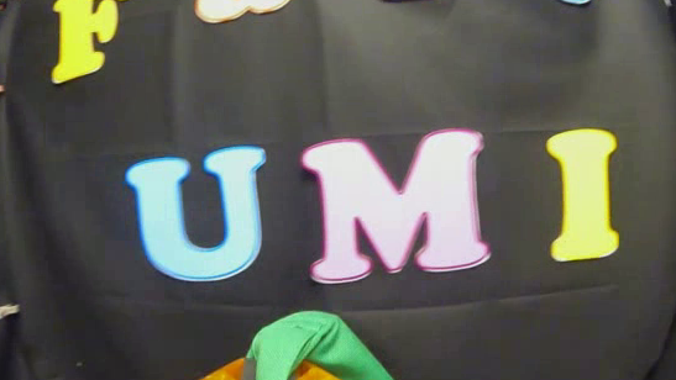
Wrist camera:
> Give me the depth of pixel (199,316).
0.808 m
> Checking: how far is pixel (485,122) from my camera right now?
0.766 m
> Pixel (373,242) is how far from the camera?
0.782 m
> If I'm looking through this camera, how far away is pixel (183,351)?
0.812 m
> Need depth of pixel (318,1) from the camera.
0.792 m
